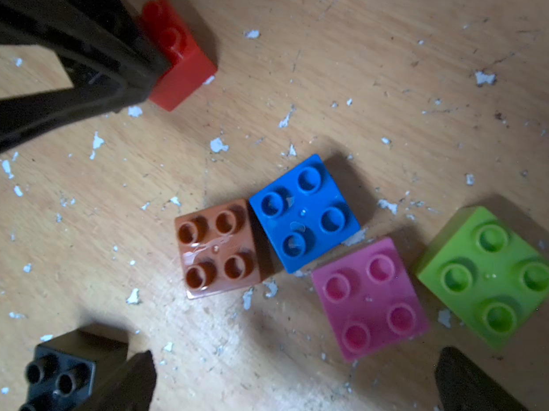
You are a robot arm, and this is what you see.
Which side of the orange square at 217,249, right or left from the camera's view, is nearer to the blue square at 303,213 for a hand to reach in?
right
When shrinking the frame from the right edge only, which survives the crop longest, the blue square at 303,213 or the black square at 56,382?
the black square
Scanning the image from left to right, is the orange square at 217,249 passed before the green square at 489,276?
yes
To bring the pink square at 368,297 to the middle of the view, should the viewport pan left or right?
right
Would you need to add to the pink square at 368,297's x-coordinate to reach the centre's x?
no
